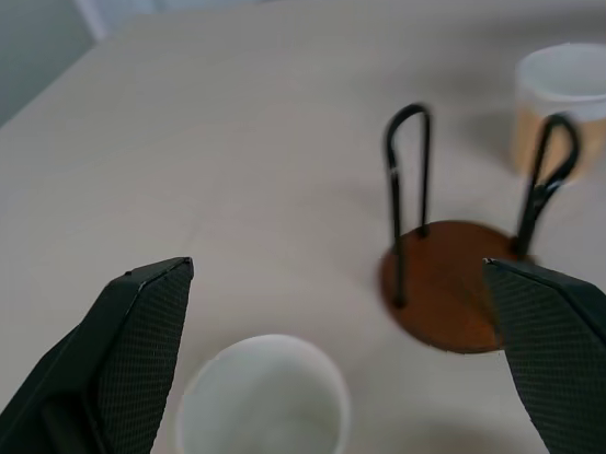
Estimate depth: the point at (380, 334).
Roughly 280 mm from the viewpoint.
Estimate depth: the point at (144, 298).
Roughly 73 mm from the viewpoint.
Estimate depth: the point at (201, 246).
Roughly 356 mm from the viewpoint.
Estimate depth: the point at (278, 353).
Roughly 208 mm from the viewpoint.
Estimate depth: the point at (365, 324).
Roughly 286 mm from the viewpoint.
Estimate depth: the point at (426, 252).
Roughly 310 mm from the viewpoint.
